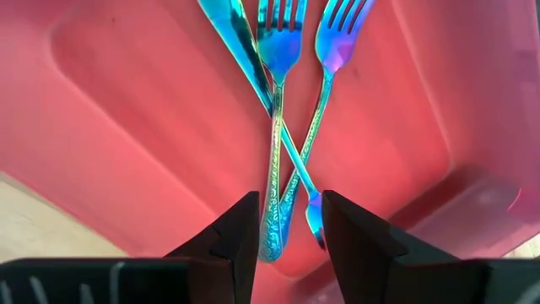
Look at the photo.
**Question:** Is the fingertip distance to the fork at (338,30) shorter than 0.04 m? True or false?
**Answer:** false

